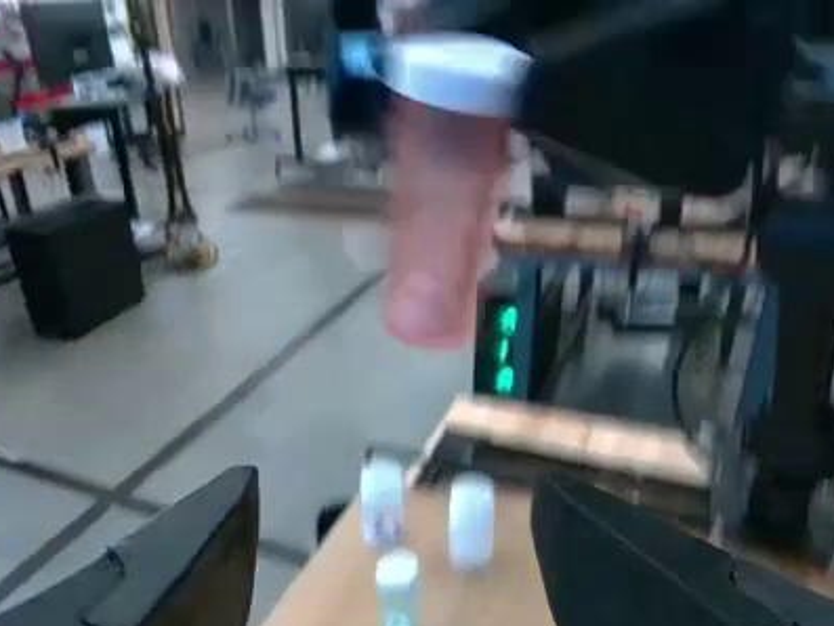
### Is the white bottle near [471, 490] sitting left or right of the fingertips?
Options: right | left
right

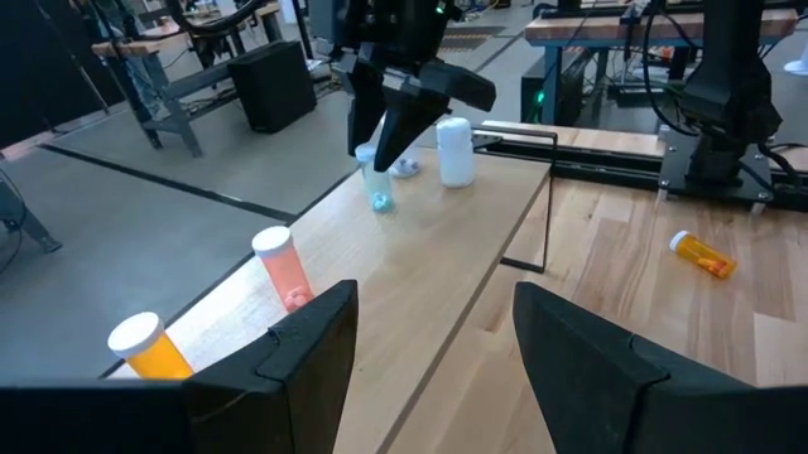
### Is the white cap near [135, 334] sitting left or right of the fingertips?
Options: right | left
left

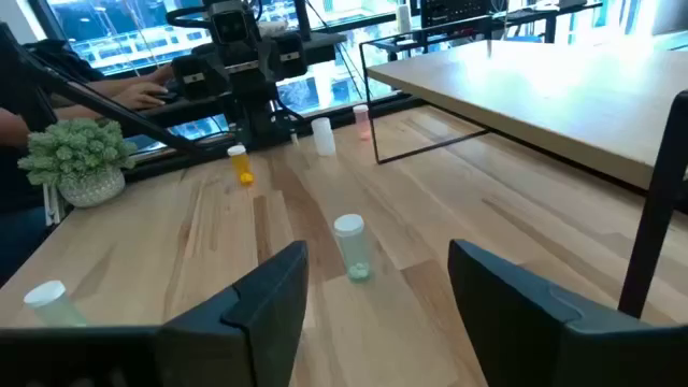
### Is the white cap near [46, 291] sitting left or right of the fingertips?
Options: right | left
left

